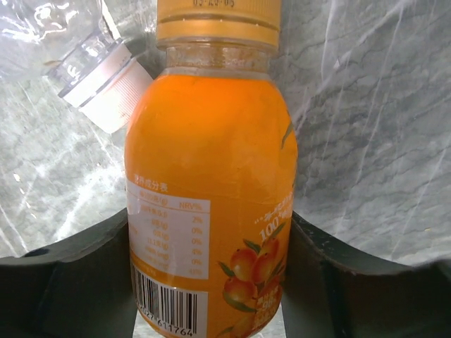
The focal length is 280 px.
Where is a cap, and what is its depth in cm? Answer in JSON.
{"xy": [251, 20], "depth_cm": 8.0}
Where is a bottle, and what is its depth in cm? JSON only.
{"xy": [212, 148], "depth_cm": 7.8}
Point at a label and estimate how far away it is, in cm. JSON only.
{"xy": [170, 225], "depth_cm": 8.3}
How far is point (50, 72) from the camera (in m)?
0.129
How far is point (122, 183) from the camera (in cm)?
15.6
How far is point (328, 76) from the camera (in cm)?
11.5
